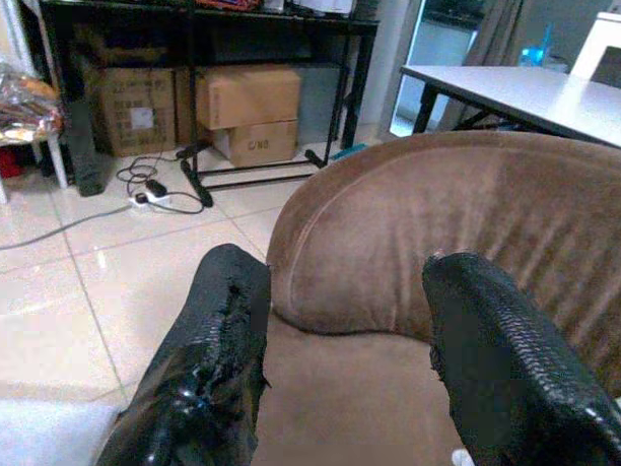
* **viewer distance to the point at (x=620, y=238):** 54.4 cm
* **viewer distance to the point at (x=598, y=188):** 57.4 cm
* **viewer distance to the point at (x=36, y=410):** 79.0 cm
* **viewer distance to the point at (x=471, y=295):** 7.8 cm
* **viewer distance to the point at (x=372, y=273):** 65.3 cm
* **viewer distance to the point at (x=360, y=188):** 62.9 cm
